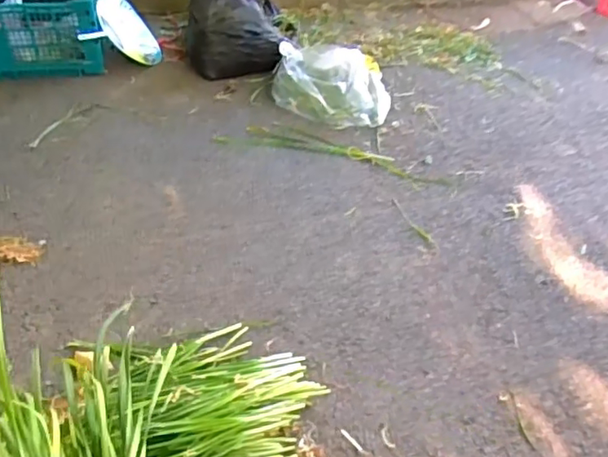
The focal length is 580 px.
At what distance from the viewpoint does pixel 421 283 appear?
1119 mm

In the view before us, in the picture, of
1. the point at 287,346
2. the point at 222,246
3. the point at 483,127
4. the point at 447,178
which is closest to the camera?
the point at 287,346

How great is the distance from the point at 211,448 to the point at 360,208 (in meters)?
0.613

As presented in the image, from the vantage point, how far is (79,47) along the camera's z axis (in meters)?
1.533

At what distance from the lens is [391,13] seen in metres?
1.985

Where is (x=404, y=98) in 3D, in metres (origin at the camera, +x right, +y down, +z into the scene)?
(0.272, -0.352, 1.571)

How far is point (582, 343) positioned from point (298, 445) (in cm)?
55.0

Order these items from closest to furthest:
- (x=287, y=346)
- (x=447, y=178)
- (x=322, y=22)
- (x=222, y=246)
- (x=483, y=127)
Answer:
(x=287, y=346) → (x=222, y=246) → (x=447, y=178) → (x=483, y=127) → (x=322, y=22)

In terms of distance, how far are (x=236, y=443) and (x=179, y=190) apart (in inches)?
23.73

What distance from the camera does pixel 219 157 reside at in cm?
135.2

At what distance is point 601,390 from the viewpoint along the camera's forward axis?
975mm

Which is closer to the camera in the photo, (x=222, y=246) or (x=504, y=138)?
(x=222, y=246)

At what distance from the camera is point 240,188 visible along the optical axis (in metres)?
1.260

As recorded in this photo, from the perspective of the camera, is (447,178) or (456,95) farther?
(456,95)

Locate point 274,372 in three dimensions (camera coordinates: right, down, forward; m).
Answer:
(-0.048, 0.231, 0.932)

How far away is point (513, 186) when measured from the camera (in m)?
1.341

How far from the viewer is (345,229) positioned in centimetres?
120.3

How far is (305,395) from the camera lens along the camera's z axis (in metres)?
0.901

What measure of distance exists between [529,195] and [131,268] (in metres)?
0.876

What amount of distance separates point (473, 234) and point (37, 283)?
86.5cm

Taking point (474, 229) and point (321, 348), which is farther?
point (474, 229)

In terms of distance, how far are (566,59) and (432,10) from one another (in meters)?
0.487

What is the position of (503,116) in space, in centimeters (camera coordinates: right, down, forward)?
(53.2, -29.9, 155.1)
